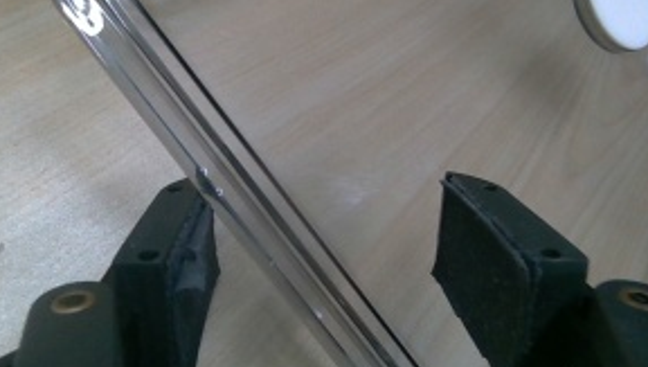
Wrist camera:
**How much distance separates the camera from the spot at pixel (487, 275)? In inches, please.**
3.3 inches.

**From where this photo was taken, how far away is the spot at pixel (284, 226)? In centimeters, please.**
12.3 centimeters.

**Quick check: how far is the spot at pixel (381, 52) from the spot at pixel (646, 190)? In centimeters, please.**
12.4 centimeters.

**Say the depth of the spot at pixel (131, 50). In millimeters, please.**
122 millimeters.

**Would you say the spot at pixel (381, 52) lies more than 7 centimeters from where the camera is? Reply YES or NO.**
YES.

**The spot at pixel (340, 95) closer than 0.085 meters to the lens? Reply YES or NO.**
NO.

